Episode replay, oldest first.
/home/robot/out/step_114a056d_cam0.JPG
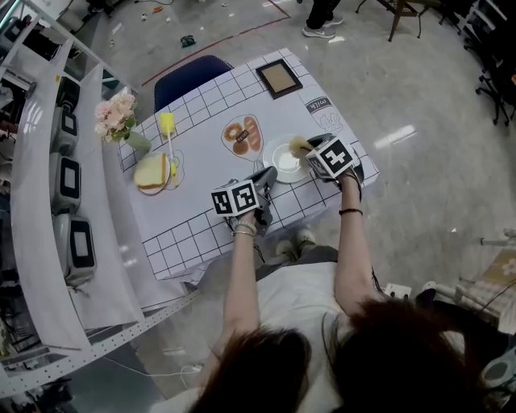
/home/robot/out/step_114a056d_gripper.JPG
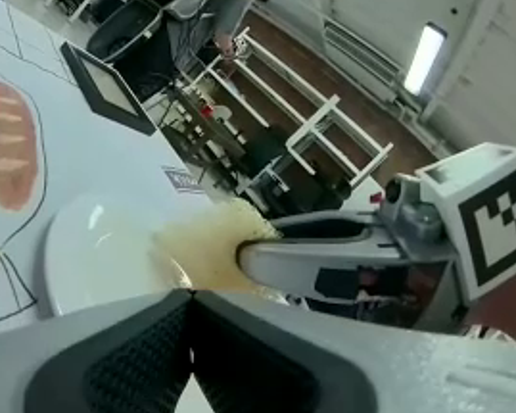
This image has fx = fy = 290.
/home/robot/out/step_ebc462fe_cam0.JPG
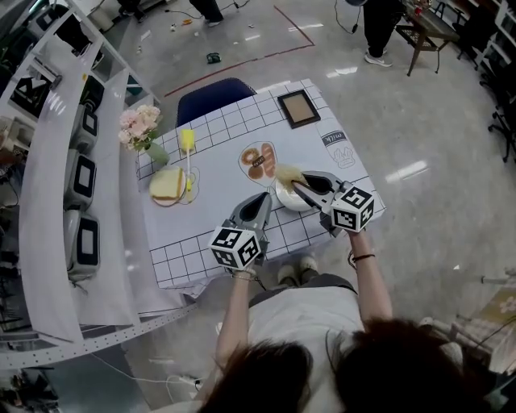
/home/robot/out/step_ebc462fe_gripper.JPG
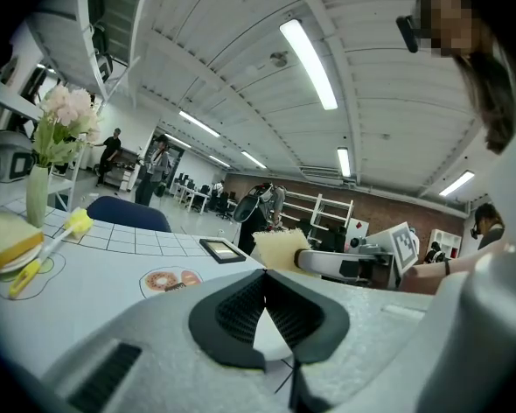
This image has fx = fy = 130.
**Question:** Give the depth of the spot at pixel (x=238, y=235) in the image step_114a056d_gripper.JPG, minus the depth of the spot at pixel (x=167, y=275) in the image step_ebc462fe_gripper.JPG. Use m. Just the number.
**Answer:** -0.03

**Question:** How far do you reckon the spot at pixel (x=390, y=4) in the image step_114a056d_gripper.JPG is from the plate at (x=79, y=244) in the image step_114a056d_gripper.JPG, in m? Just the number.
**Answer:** 3.71

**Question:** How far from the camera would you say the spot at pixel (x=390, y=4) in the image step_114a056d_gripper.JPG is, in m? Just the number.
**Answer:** 2.68

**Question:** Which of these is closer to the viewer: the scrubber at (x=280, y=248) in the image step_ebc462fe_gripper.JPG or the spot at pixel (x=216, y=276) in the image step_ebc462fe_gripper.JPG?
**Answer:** scrubber at (x=280, y=248) in the image step_ebc462fe_gripper.JPG

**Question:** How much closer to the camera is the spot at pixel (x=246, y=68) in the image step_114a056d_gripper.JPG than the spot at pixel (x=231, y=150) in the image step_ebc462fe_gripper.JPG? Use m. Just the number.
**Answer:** 0.67

